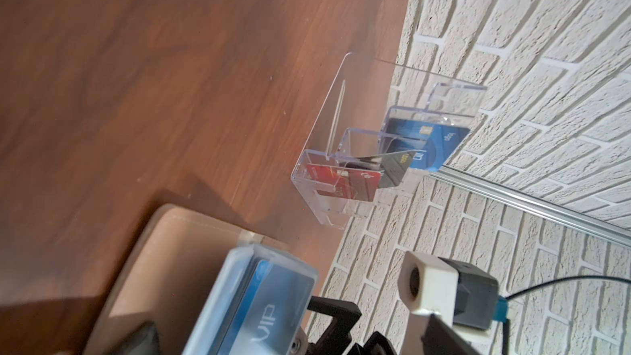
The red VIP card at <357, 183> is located 0.138m from the end effector's fingertips.
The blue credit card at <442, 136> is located 0.168m from the end effector's fingertips.
